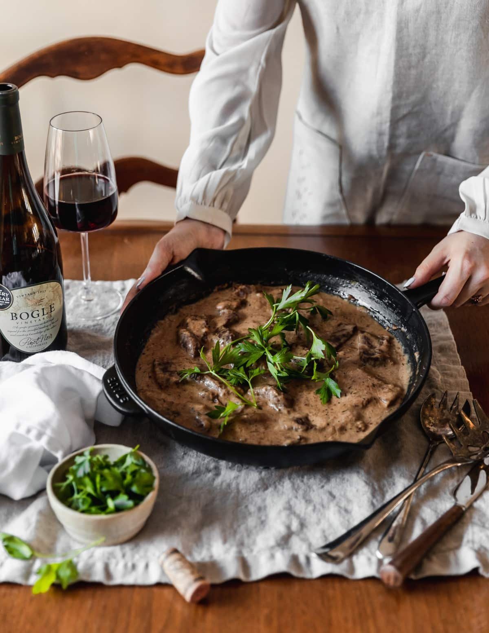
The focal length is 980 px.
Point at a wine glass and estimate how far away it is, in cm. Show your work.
Location: (82, 199)
Edges: (74, 112), (93, 319)
Apparent span = sqrt((93 - 74)^2 + (319 - 112)^2) = 208 px
Physical span ≈ 21.4 cm
Depth = focal length * physical span / apparent span = 980 * 21.4 / 208 = 100.8 cm
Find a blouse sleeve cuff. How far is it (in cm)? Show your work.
Location: (207, 217)
Edges: (179, 206), (232, 228)
Apparent span = sqrt((232 - 179)^2 + (228 - 206)^2) = 57 px
Physical span ≈ 6.5 cm
Depth = focal length * physical span / apparent span = 980 * 6.5 / 57 = 111.8 cm
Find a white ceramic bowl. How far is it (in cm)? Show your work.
Location: (100, 522)
Edges: (46, 487), (146, 518)
Apparent span = sqrt((146 - 46)^2 + (518 - 487)^2) = 105 px
Physical span ≈ 8.2 cm
Depth = focal length * physical span / apparent span = 980 * 8.2 / 105 = 76.5 cm
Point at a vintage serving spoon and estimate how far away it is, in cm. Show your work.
Location: (435, 437)
Edges: (382, 558), (446, 392)
Apparent span = sqrt((446 - 382)^2 + (558 - 392)^2) = 178 px
Physical span ≈ 16.0 cm
Depth = focal length * physical span / apparent span = 980 * 16.0 / 178 = 88.1 cm
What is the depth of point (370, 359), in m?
0.948
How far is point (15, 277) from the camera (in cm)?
91.6
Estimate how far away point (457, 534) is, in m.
0.808
